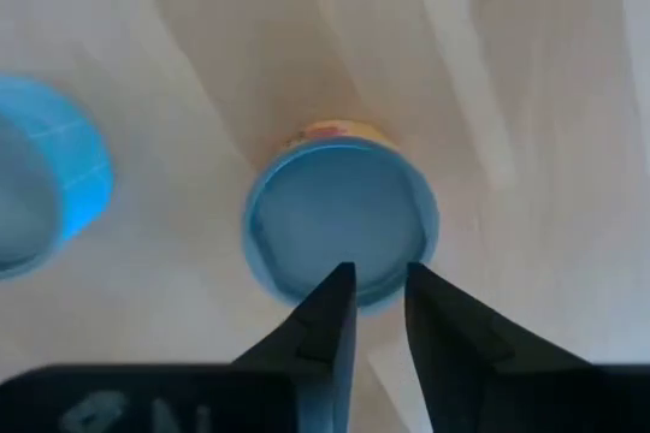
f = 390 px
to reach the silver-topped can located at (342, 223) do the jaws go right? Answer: no
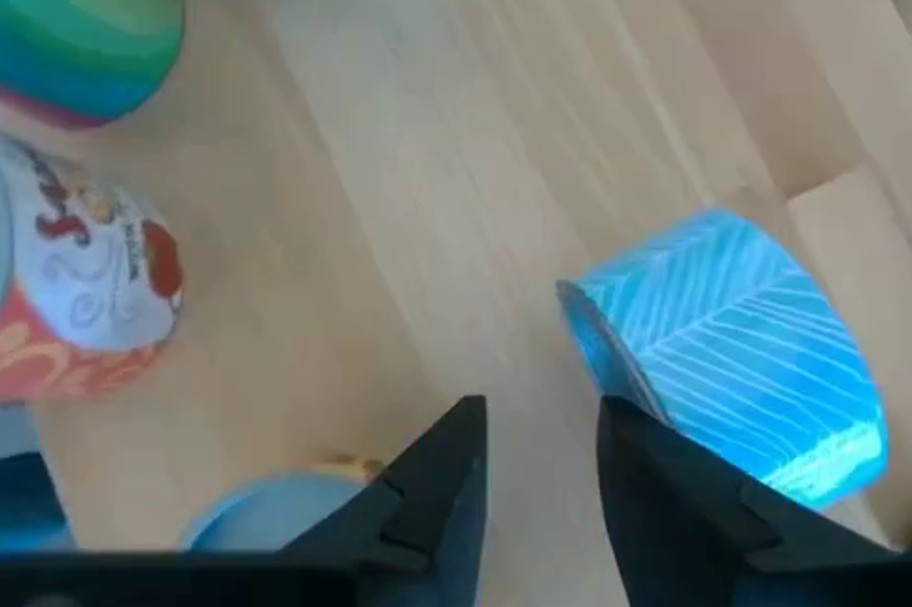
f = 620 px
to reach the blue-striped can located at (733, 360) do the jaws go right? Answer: yes
